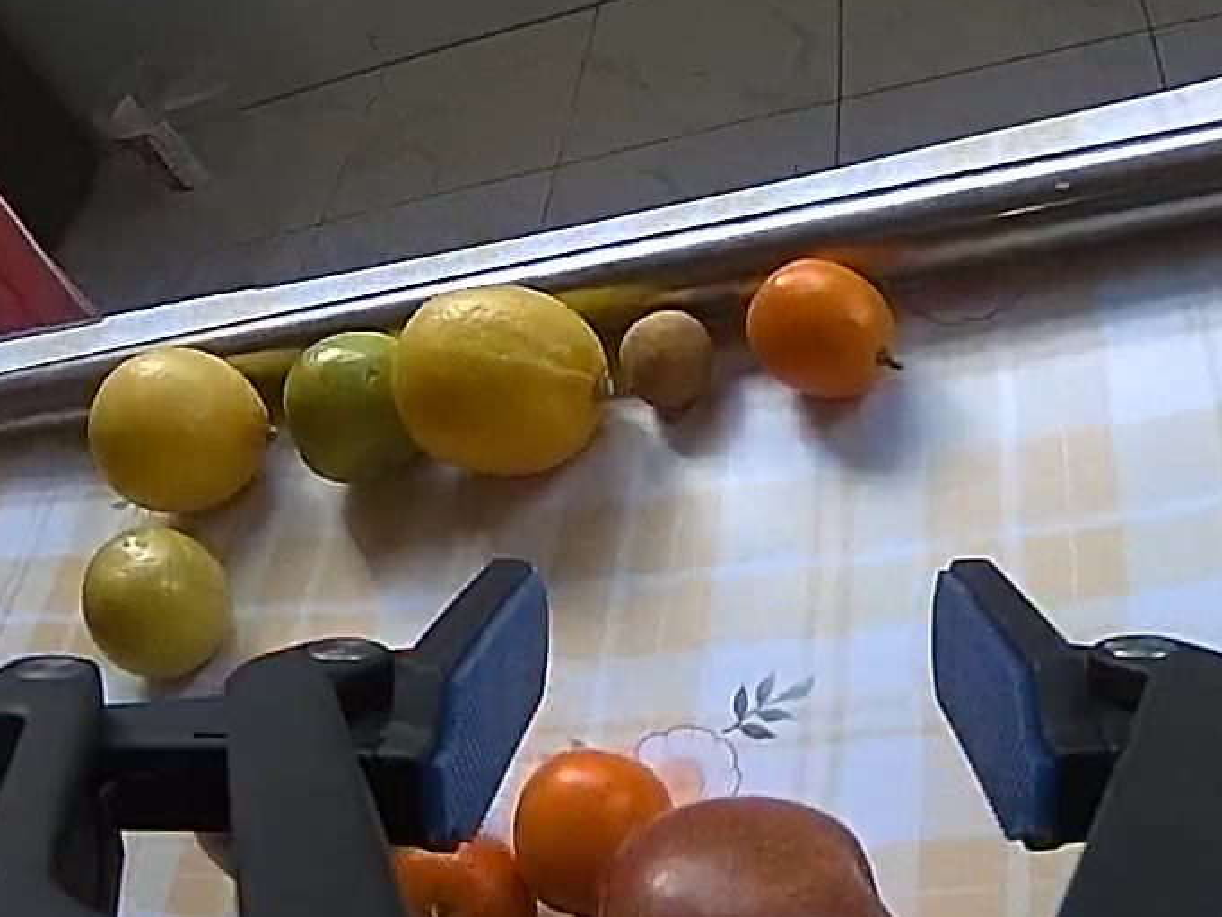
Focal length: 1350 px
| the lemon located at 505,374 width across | 61 mm |
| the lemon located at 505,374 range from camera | 361 mm |
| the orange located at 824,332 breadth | 36 mm |
